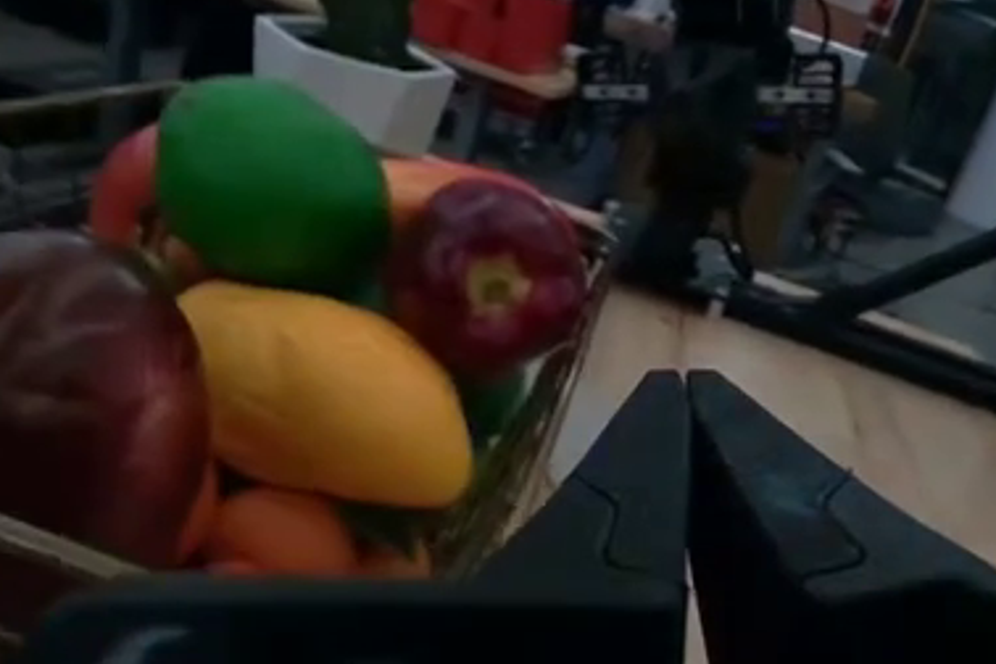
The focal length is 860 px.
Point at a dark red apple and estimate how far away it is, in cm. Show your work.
Pixel: (483, 264)
Edge pixels: (424, 347), (552, 210)
Span in pixels = √((552 − 424)² + (347 − 210)²) = 187 px
Actual span ≈ 5.6 cm
Depth = focal length × actual span / span in pixels = 860 × 5.6 / 187 = 25.8 cm
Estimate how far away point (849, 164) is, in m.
4.110
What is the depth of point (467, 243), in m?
0.250
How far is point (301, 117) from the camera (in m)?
0.275
